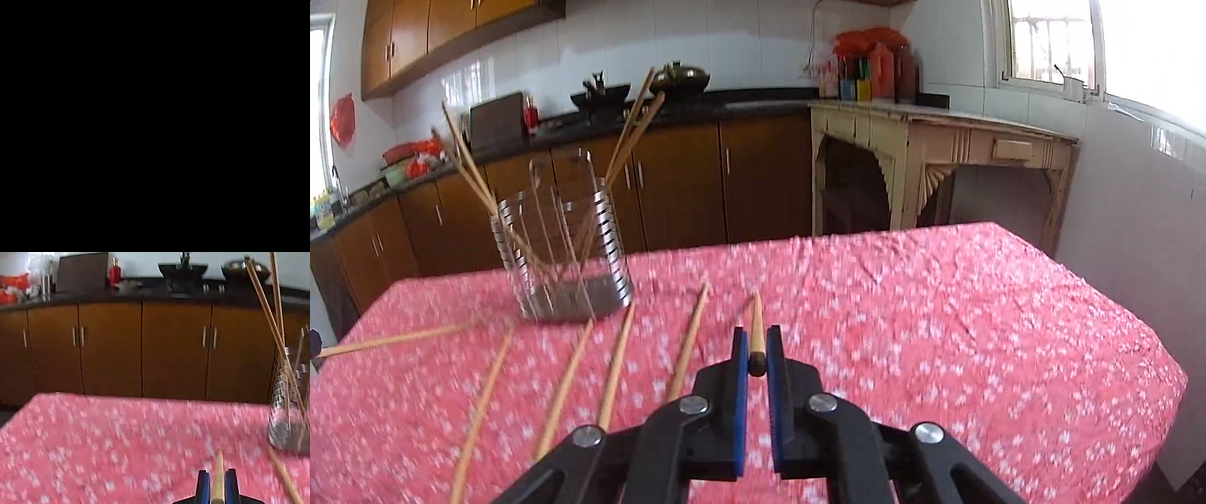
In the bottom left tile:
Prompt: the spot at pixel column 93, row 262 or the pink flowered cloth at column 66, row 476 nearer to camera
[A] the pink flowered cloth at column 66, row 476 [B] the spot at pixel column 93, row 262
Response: A

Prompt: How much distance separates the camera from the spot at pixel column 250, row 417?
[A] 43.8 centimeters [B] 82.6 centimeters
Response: A

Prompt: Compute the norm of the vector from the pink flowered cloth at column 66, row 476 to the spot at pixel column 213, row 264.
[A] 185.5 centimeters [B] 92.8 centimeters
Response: A

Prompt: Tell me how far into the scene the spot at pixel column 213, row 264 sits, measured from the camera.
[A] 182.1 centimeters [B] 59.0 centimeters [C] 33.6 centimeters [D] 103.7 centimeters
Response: A

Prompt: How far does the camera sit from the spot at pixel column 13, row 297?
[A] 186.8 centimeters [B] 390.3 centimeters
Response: A

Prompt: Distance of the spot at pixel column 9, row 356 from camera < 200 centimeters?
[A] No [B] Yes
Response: B

